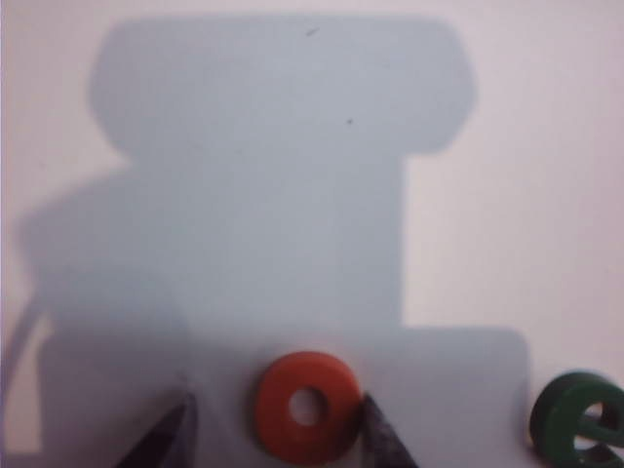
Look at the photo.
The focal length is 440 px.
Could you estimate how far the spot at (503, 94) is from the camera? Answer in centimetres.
9.7cm

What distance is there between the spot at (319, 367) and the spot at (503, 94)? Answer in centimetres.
7.1cm

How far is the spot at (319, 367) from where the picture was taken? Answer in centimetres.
9.6cm

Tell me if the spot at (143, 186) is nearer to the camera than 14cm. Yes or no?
yes

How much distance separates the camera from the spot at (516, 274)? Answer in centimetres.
10.0cm

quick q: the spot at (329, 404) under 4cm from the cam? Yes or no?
no

